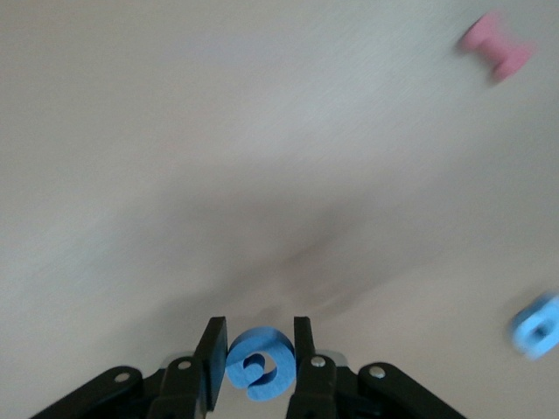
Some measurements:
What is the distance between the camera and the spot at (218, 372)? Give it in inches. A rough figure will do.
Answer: roughly 5 in
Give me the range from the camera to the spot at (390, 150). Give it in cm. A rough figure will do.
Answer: roughly 18 cm
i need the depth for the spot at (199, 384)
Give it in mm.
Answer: roughly 105 mm
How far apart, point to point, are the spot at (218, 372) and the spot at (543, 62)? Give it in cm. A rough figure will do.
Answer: roughly 22 cm
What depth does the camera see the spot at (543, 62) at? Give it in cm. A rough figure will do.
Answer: roughly 17 cm
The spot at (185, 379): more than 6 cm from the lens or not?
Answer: yes
